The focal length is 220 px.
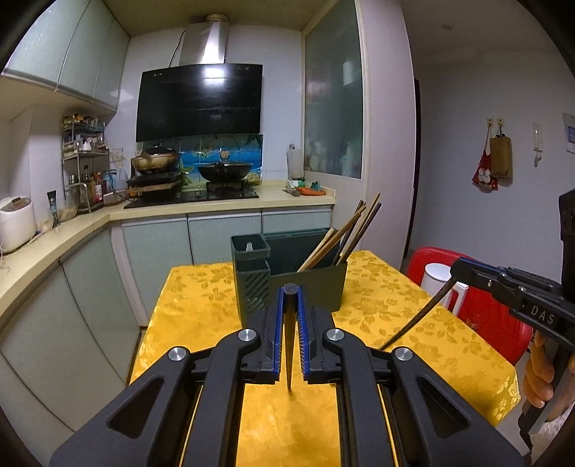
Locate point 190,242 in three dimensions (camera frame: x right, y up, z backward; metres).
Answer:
(-0.475, -0.018, -1.019)

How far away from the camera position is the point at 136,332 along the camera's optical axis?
1.020m

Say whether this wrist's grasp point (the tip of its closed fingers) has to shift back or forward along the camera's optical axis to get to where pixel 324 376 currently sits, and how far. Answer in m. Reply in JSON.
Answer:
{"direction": "back", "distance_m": 0.066}

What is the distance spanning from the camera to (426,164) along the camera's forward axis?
1871 millimetres

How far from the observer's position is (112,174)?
1128 millimetres

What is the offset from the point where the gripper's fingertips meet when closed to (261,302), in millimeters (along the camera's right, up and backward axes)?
(-44, -76, -246)

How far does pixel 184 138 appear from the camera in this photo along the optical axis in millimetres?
1305

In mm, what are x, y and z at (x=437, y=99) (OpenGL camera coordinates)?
(1505, 1389, -1493)

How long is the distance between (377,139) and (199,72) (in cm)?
118.7

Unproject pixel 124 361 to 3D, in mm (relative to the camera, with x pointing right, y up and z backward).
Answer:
(-828, -629, -774)

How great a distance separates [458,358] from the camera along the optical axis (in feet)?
0.892

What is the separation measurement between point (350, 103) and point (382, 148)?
278 millimetres

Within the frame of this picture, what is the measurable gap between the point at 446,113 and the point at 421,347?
2.220 meters

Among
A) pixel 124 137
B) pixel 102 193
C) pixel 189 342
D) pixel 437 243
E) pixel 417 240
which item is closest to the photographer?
pixel 189 342

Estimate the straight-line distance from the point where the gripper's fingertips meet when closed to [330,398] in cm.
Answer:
23.2

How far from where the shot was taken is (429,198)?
1.908 meters

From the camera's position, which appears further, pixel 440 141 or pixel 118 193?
pixel 440 141

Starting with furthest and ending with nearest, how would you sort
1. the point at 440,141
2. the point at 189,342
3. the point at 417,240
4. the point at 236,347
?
the point at 417,240 → the point at 440,141 → the point at 189,342 → the point at 236,347

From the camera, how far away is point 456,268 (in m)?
0.143

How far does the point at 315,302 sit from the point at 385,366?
0.360 meters

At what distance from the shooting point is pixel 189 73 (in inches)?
41.02

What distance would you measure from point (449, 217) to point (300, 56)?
1.941m

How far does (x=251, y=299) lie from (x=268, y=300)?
32 mm

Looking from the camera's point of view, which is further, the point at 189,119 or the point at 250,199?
the point at 189,119

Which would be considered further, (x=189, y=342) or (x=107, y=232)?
(x=107, y=232)

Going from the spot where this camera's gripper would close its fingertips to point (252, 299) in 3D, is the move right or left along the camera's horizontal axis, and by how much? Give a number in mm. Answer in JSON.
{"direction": "left", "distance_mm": 59}

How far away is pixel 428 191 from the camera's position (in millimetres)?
1908
